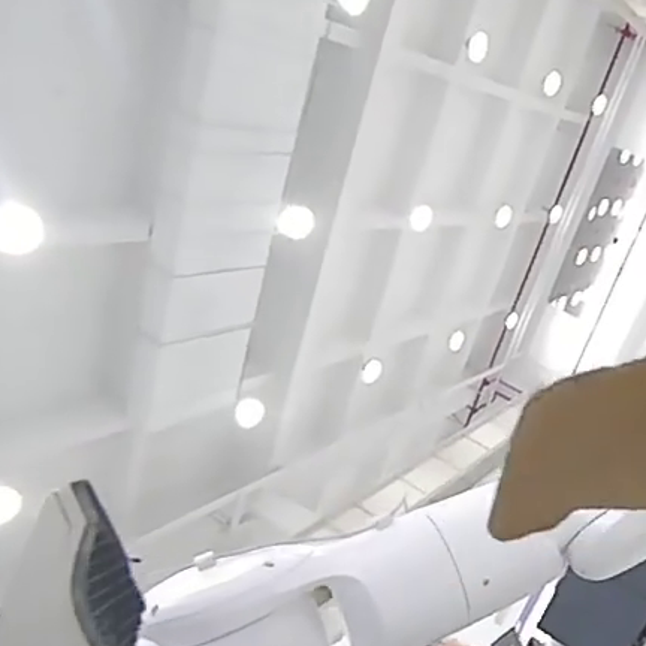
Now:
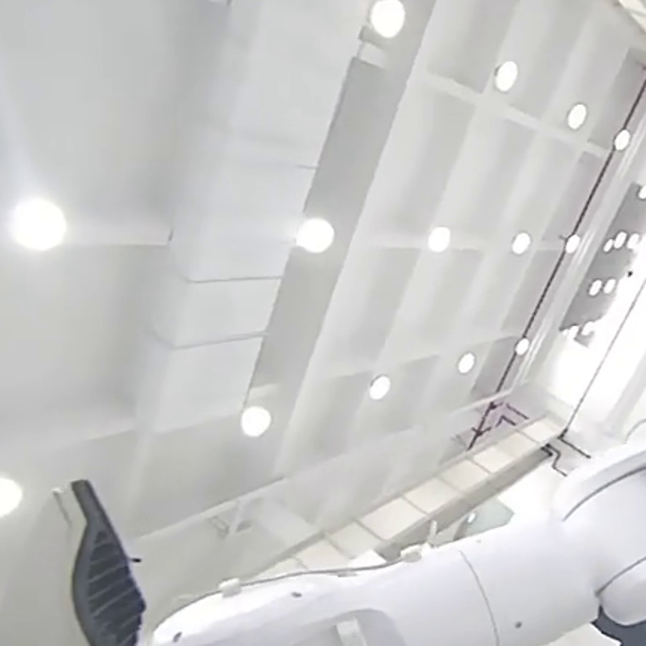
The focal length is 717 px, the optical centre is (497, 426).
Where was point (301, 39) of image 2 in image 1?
[266, 23]
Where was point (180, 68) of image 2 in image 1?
[146, 60]
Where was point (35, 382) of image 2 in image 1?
[26, 387]
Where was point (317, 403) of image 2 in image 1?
[310, 390]
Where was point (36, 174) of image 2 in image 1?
[10, 178]
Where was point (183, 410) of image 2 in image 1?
[175, 406]
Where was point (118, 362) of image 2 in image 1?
[108, 362]
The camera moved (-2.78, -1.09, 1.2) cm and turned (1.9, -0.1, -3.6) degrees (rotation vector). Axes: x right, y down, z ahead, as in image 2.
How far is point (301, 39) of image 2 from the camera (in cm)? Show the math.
Same point in image 1: (266, 23)
Lens distortion: too large to triangulate
Depth ≈ 399.6 cm
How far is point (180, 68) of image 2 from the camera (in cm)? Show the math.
Same point in image 1: (146, 60)
Lens distortion: too large to triangulate
Depth ≈ 380.2 cm
